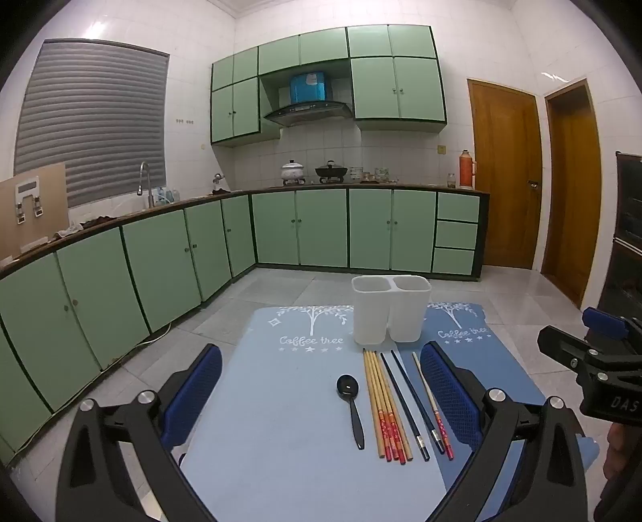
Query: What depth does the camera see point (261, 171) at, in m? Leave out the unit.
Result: 2.64
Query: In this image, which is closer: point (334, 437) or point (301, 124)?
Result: point (334, 437)
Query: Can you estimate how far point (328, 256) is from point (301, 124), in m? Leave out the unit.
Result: 1.49
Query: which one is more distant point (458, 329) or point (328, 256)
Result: point (328, 256)
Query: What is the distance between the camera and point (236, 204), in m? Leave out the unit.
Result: 2.04
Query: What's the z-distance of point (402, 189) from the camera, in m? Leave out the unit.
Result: 1.80
